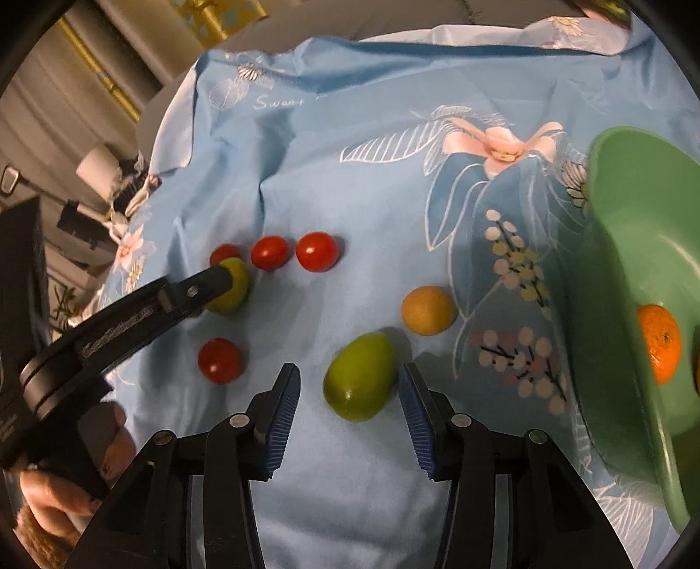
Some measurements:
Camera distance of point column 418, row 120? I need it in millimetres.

225 mm

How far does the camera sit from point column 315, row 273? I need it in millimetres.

187 mm

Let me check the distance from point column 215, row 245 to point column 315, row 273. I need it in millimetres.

114 mm

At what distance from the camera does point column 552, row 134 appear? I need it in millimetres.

123 mm

